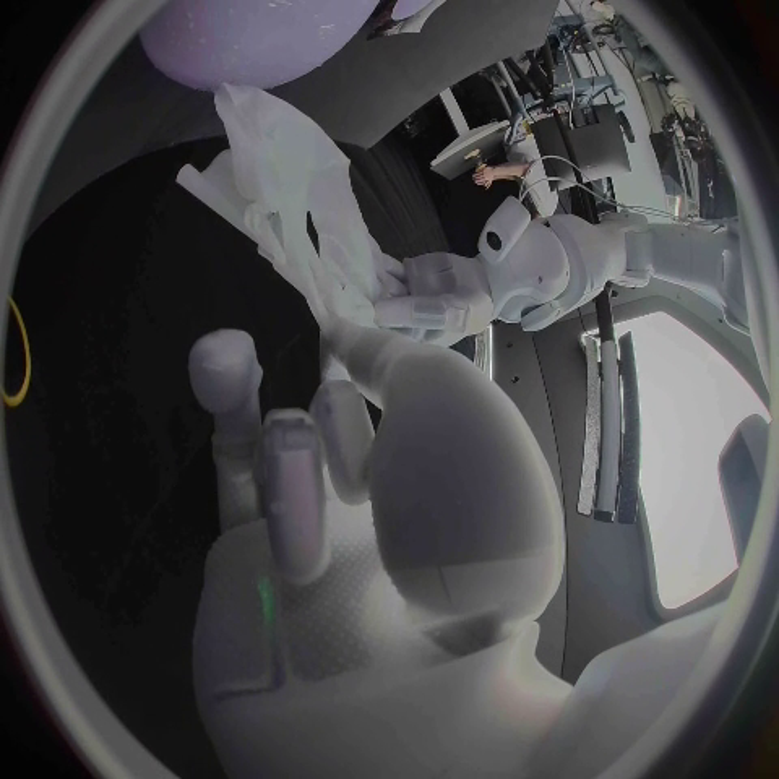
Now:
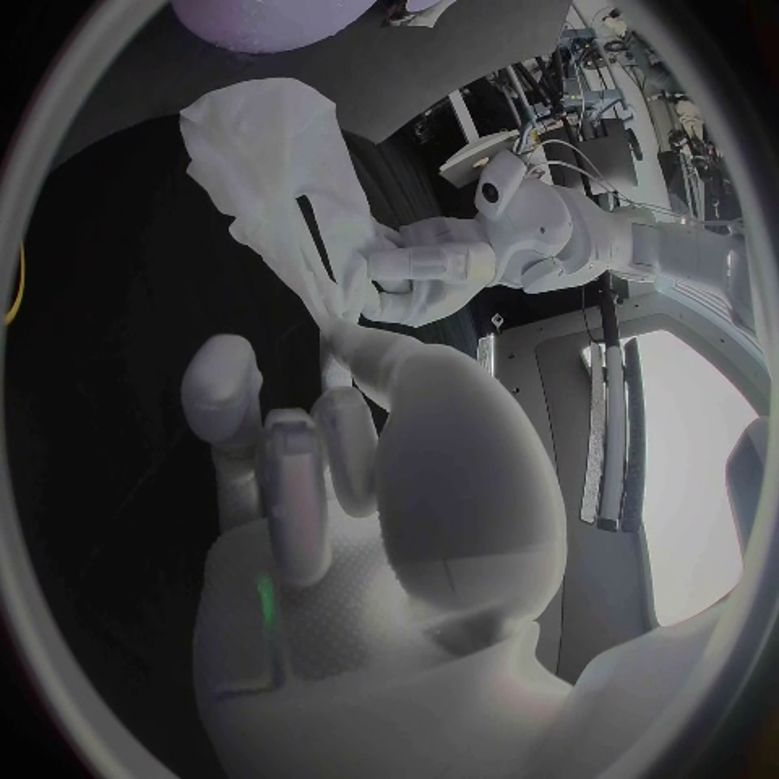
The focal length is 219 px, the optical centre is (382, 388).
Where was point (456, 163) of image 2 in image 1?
[447, 157]
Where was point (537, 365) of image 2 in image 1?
[535, 353]
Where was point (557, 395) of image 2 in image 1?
[555, 382]
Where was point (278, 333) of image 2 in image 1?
[279, 347]
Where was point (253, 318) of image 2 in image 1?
[254, 335]
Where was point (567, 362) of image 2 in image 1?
[565, 348]
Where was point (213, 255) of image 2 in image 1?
[211, 276]
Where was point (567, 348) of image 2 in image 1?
[564, 334]
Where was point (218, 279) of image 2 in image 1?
[217, 300]
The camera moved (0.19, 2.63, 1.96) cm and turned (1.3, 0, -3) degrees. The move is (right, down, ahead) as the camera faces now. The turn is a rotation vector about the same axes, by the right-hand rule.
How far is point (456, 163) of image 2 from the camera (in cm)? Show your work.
In image 1: (447, 157)
Lens distortion: too large to triangulate
Depth ~ 118.5 cm
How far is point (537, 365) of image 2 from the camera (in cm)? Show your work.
In image 1: (535, 353)
Lens distortion: too large to triangulate
Depth ~ 192.1 cm
